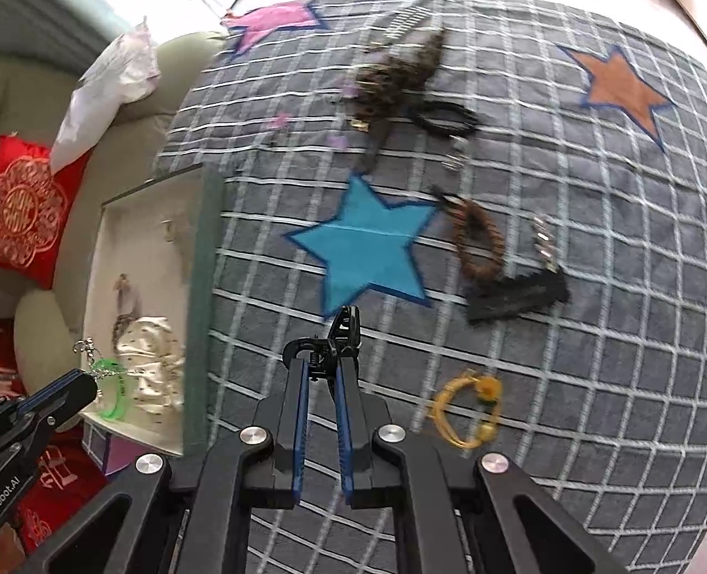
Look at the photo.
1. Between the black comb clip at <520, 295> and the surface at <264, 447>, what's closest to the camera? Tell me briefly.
It's the surface at <264, 447>.
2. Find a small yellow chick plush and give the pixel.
I can't answer that: there isn't a small yellow chick plush in the photo.
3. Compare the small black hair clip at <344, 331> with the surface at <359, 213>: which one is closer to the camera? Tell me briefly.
Closer: the small black hair clip at <344, 331>
